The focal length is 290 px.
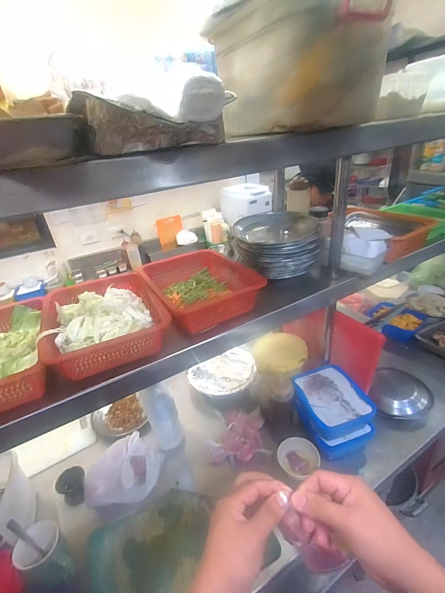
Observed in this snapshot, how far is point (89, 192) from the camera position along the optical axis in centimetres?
42.5

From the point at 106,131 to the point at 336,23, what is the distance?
37.2 centimetres

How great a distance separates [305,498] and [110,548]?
2.015 ft

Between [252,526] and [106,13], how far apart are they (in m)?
2.648

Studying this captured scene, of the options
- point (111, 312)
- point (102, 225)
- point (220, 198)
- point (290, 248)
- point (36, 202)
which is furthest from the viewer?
point (220, 198)

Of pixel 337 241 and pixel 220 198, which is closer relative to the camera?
pixel 337 241

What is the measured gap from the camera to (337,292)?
79.6 cm

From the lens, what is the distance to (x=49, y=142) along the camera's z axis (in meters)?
0.372

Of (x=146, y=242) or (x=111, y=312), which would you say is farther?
(x=146, y=242)

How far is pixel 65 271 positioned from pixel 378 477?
6.876 feet

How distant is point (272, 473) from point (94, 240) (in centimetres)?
187.2

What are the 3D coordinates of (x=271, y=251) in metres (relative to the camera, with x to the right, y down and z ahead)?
(0.122, -0.112, 0.728)

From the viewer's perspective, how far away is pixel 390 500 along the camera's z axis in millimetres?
1065

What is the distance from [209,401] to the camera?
104.0 cm

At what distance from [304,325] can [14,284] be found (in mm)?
1886

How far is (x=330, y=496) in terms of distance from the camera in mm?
348

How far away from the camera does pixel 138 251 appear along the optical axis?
2.098 meters

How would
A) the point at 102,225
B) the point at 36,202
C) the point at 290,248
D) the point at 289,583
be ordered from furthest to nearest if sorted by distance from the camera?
the point at 102,225, the point at 289,583, the point at 290,248, the point at 36,202

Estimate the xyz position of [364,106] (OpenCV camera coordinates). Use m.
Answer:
(0.255, -0.342, 0.523)

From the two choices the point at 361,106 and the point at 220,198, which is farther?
the point at 220,198

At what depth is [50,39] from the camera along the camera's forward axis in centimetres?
183.4

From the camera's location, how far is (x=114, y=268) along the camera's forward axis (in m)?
2.058

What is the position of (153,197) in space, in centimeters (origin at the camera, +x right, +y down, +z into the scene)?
(-51.8, -74.2, 218.5)
